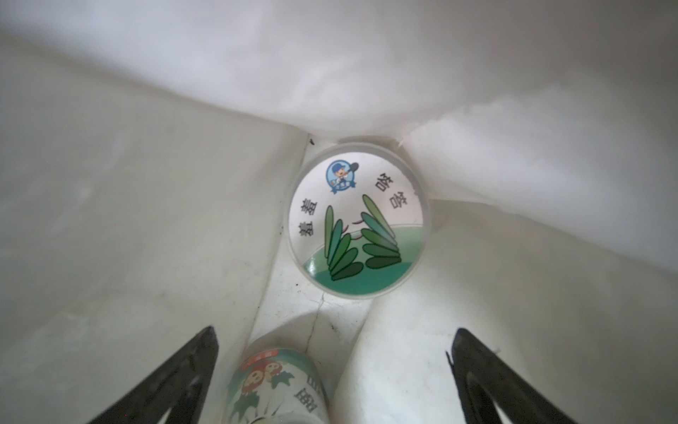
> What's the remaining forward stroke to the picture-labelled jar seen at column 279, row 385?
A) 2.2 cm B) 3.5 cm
B
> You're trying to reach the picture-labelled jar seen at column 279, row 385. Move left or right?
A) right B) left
B
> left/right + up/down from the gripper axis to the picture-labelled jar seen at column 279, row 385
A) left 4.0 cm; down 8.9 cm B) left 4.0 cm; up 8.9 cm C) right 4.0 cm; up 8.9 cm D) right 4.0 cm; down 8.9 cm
A
